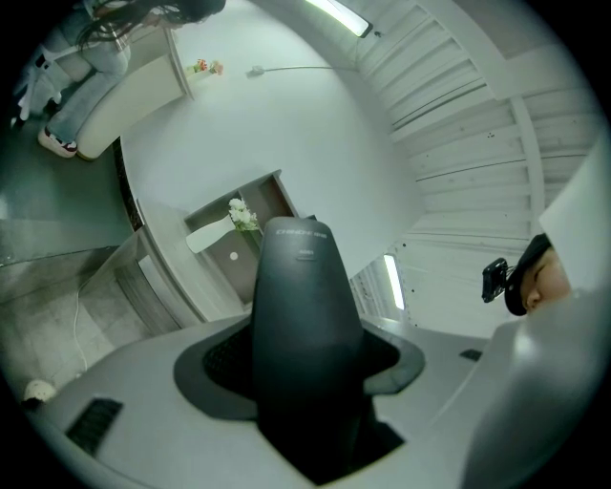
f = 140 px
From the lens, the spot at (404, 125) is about 113 centimeters away.
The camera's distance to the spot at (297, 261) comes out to 9 centimeters.
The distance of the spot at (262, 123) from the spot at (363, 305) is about 463 centimeters.
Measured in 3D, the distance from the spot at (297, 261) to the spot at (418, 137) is 196 centimeters.
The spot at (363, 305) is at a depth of 398 centimeters.
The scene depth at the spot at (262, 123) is 82 centimeters.
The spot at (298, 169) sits 94 centimeters from the camera.
